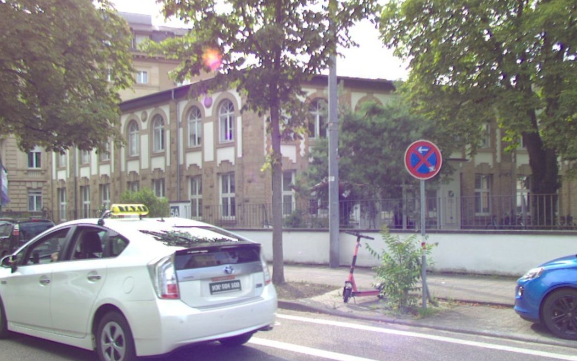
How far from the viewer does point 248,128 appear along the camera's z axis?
25495 millimetres

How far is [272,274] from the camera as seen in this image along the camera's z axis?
14.4 feet

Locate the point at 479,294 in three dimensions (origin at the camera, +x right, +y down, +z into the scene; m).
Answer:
(3.42, 2.00, 9.85)

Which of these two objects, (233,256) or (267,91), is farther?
(267,91)

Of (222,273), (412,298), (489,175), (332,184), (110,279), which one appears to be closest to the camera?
(222,273)

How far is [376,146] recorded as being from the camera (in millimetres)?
20364

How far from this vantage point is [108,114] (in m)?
20.1

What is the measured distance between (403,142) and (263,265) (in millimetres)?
16439

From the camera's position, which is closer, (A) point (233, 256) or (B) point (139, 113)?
(A) point (233, 256)

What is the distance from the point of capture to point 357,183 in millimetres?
19300

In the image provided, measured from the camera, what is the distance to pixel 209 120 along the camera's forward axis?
2751cm

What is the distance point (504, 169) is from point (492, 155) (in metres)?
1.03

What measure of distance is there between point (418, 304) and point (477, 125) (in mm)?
12778

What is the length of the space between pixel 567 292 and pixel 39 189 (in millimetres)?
46782

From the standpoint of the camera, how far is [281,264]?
5100 millimetres

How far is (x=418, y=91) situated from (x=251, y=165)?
26.9 feet

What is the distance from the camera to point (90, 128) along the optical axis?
1943 cm

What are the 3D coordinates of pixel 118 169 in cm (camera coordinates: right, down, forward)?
(-1013, -64, 3250)

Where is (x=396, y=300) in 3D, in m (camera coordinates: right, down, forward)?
(1.76, 1.90, 8.92)

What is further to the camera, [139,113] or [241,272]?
[139,113]

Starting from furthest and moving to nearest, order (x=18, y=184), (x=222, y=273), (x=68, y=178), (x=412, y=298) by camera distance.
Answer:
(x=18, y=184)
(x=68, y=178)
(x=412, y=298)
(x=222, y=273)

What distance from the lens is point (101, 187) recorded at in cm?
3423

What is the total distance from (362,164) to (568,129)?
758 centimetres
